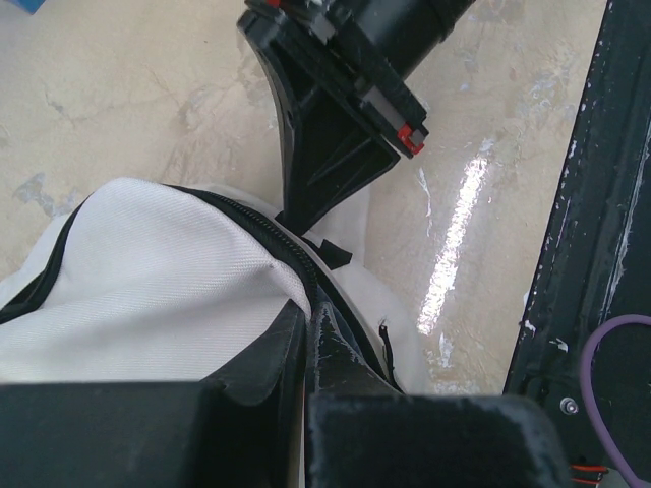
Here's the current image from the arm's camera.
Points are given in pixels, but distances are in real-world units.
range pixel (456,78) to pixel (508,218): 142 mm
distance from camera to pixel (508,218): 353 mm
camera-to-pixel (616,316) distance: 331 mm
distance from camera to pixel (456,78): 377 mm
Euclidean distance pixel (196,256) to pixel (345,133): 102 mm
